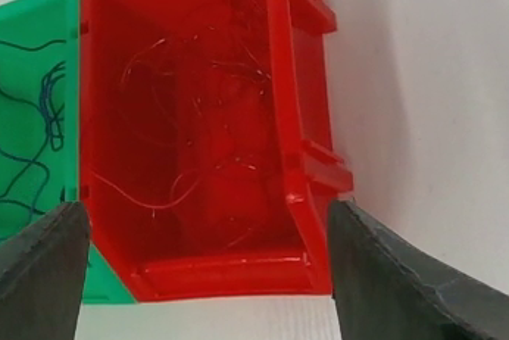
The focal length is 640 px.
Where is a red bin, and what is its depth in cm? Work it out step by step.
Pixel: (215, 175)
Endpoints: (82, 109), (326, 98)
Size in pixels = √((326 - 82)² + (109 - 98)²) = 244 px
Real size ≈ 12.8 cm
Depth = focal length × real size / size in pixels = 640 × 12.8 / 244 = 33.6 cm
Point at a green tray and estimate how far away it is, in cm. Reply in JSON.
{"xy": [33, 21], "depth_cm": 38.1}
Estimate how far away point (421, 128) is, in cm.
32.0
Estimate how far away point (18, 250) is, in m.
0.110
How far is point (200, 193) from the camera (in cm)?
37.3
